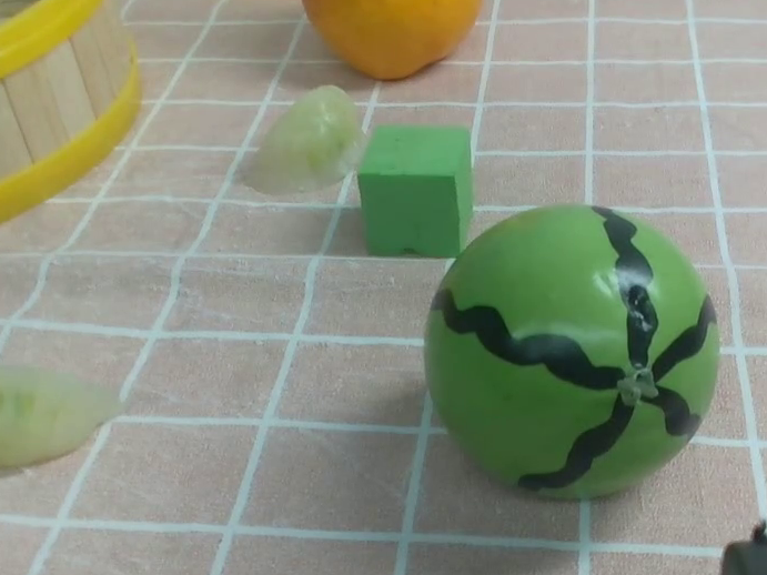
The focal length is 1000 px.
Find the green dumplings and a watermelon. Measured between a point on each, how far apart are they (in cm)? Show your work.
Green dumplings: pixel (17, 413), depth ≈ 29.5 cm
Watermelon: pixel (571, 347), depth ≈ 23.1 cm
Offset across the image ≈ 15.6 cm
Depth offset = 29.5 - 23.1 = 6.4 cm
Straight-line distance = sqrt(offset across the image^2 + depth offset^2) = sqrt(15.6^2 + 6.4^2) = 16.9 cm
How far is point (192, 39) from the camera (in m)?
0.513
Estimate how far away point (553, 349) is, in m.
0.231
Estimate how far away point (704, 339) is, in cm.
24.4
